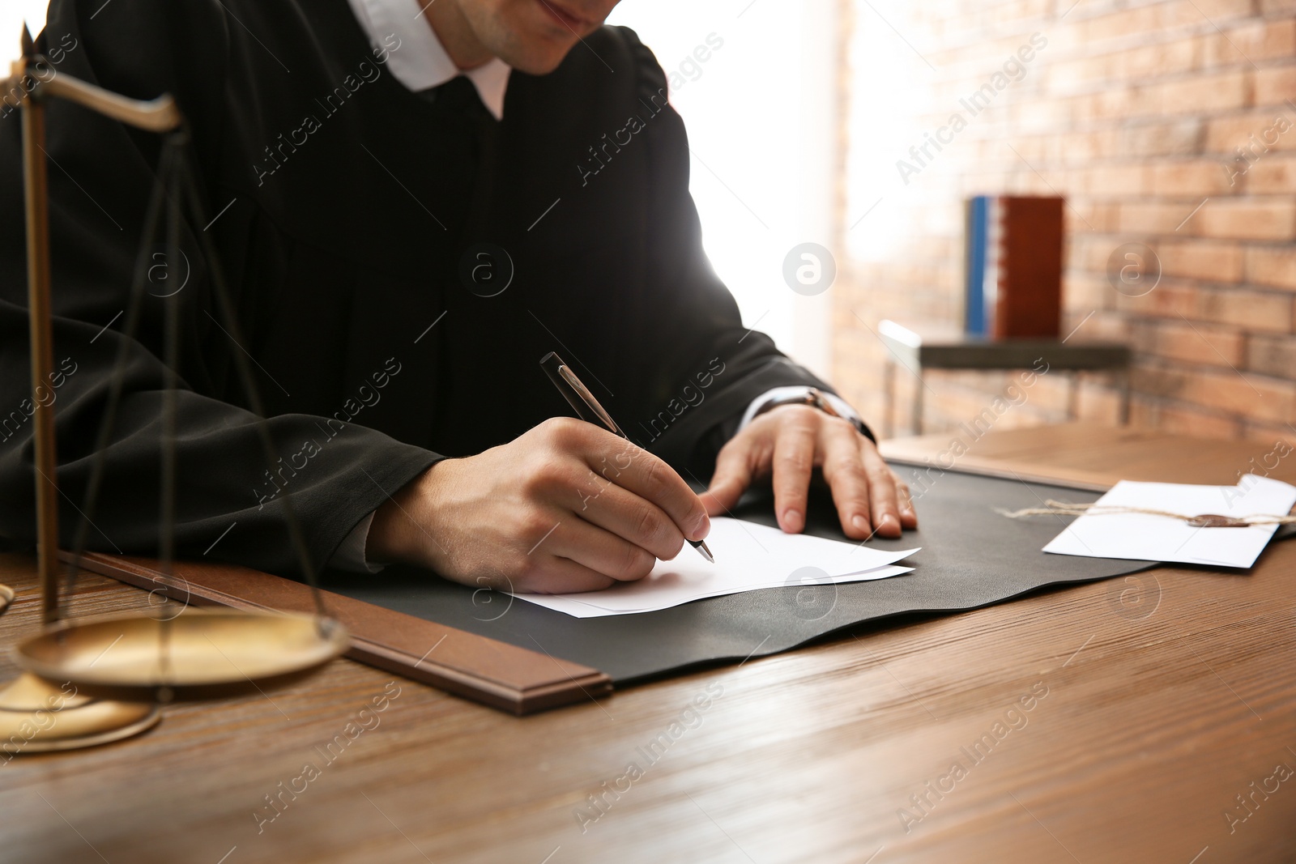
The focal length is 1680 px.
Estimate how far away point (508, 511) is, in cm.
85.4
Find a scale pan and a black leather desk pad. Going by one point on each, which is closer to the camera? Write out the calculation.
Scale pan: pixel (183, 652), depth ≈ 66.8 cm
Black leather desk pad: pixel (797, 608), depth ≈ 82.4 cm
Compare the depths: 66.8 < 82.4
Answer: scale pan
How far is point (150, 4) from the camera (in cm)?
104.2
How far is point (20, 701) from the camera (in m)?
0.683
